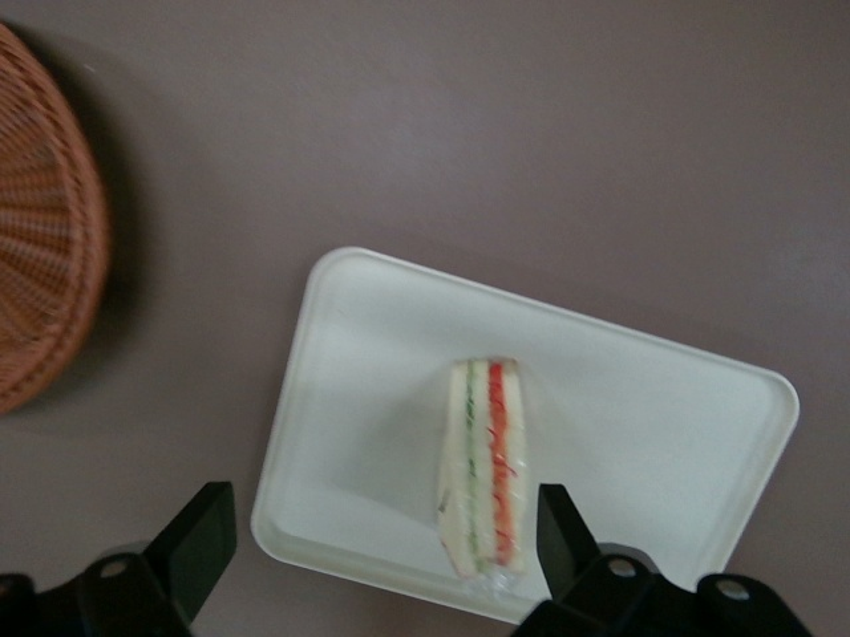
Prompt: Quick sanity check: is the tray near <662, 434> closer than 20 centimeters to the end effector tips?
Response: No.

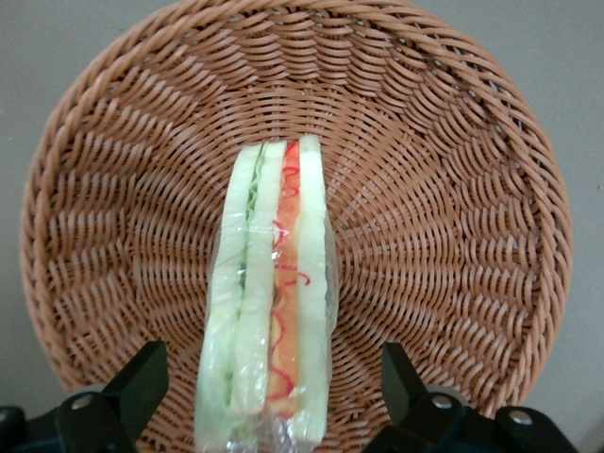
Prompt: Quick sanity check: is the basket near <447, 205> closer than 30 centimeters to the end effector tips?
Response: Yes.

